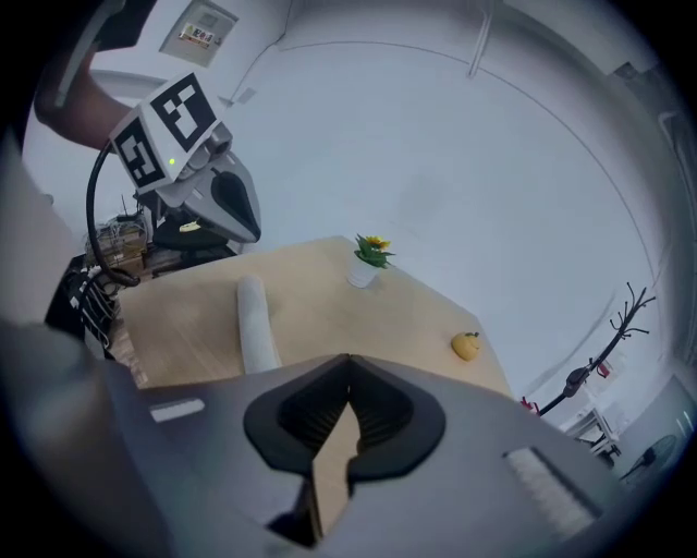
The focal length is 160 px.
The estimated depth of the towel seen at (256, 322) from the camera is 0.256 meters.
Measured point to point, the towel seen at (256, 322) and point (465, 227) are 0.995 meters apart.
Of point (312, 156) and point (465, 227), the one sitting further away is point (312, 156).
